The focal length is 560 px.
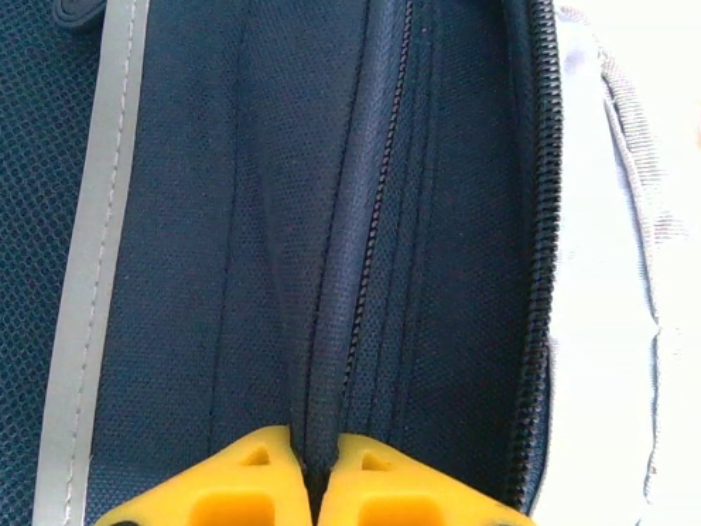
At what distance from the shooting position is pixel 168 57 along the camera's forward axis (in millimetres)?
138

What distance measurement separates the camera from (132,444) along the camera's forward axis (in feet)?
0.41

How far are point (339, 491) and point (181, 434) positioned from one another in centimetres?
6.8

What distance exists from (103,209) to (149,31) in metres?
0.05

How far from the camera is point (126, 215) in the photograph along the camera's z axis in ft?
0.43

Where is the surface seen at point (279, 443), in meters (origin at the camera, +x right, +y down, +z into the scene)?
(-0.011, 0.028, 0.085)

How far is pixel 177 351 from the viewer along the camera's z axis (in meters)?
0.13

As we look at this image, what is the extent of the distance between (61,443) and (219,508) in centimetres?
7.2

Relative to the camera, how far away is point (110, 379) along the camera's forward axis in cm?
12.7

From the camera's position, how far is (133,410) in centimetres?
12.7

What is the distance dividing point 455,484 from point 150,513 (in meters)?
0.04

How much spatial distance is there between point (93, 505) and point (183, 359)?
3.8 centimetres

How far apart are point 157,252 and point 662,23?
20.30 inches

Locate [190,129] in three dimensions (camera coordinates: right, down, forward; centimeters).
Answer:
(-4.0, -3.3, 13.5)

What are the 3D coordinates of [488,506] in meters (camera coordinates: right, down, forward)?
(0.017, 0.030, 0.069)

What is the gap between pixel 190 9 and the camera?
0.457 ft

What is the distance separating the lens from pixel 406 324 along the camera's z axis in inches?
4.40

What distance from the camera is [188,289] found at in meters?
0.13
